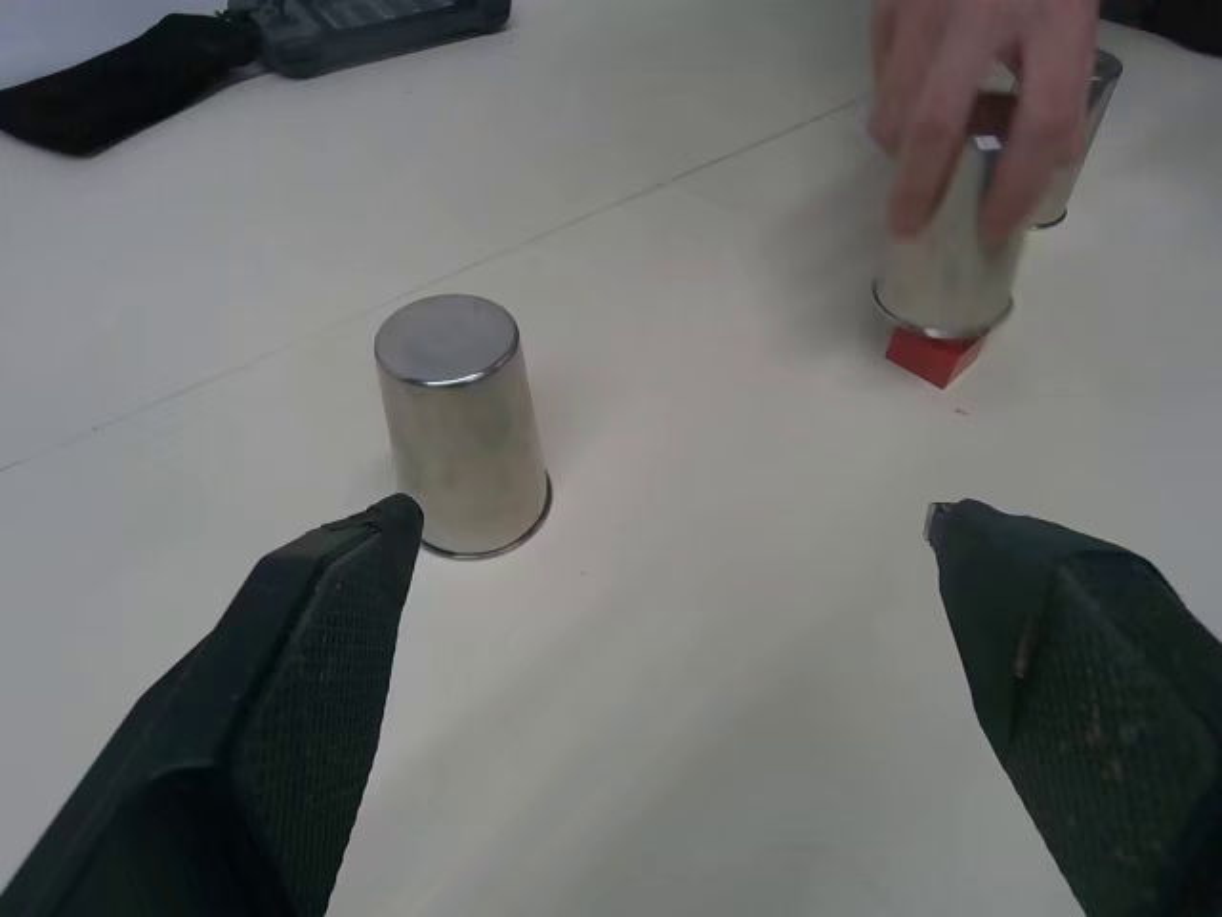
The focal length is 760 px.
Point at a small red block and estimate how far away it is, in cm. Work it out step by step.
Position in the image: (940, 362)
Edge pixels: (886, 355), (970, 364)
Size in pixels = sqrt((970 - 886)^2 + (364 - 355)^2) = 84 px
Real size ≈ 3.4 cm
Depth = focal length * real size / size in pixels = 760 * 3.4 / 84 = 30.8 cm
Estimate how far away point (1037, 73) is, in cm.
24.2
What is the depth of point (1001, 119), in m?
0.26
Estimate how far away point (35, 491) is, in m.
0.29
